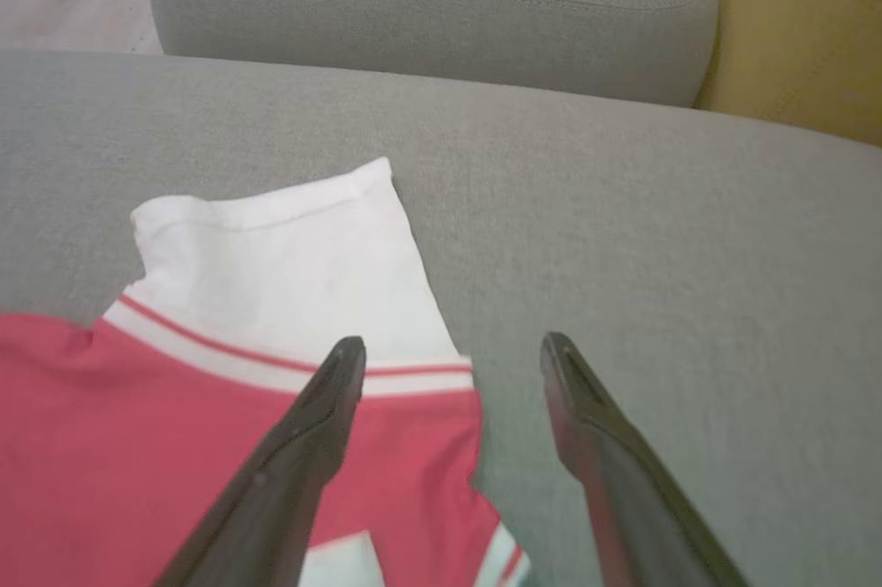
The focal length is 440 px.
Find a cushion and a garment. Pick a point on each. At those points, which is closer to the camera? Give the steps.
Cushion: at (593, 26), depth ≈ 38.1 cm
Garment: at (68, 434), depth ≈ 17.3 cm
Depths: 17.3 < 38.1
Closer to the camera: garment
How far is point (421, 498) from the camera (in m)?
0.17
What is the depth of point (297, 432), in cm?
8.0
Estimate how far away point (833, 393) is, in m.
0.20
